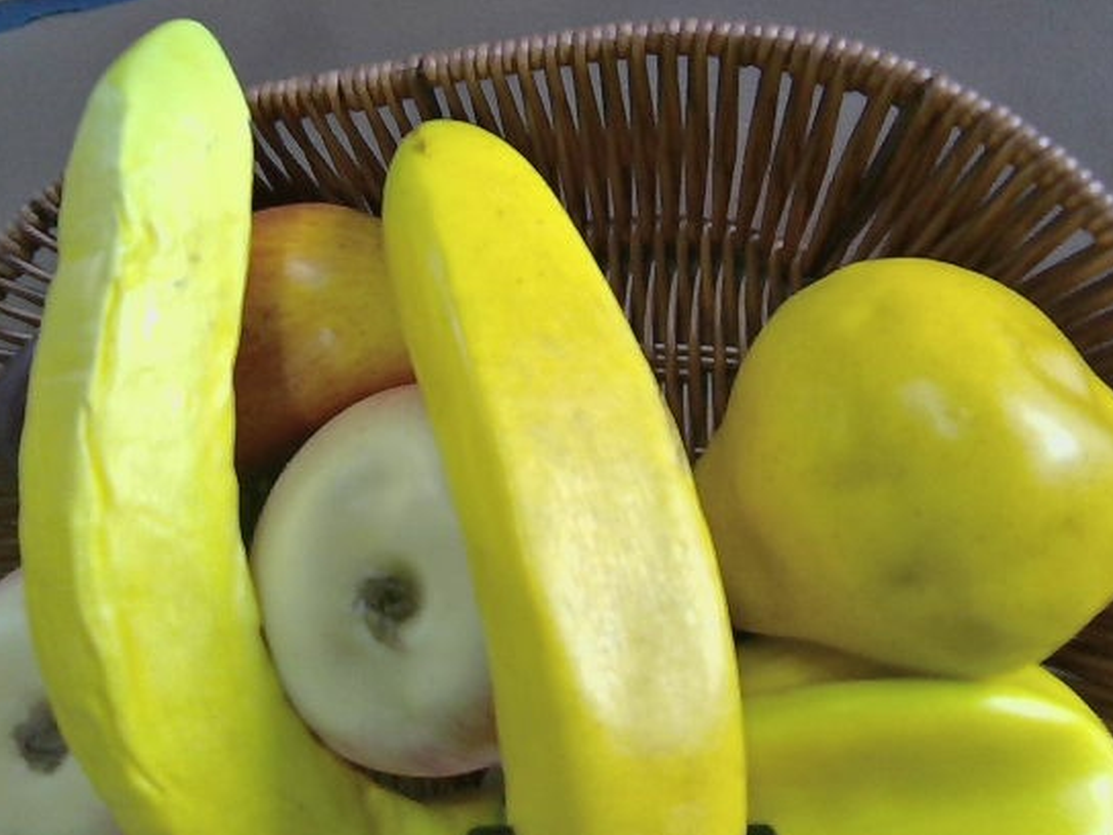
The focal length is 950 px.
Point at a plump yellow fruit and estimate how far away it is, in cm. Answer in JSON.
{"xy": [933, 496], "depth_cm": 14.8}
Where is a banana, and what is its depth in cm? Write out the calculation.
Pixel: (602, 608)
Opposite edges: (460, 518), (688, 469)
Span in the image = √((688 - 460)² + (518 - 469)²) = 233 px
Physical span ≈ 3.1 cm
Distance from the camera = focal length · physical span / span in the image = 950 · 3.1 / 233 = 12.6 cm
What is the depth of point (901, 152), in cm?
19.3
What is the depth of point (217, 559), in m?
0.164
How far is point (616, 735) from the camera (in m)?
0.112
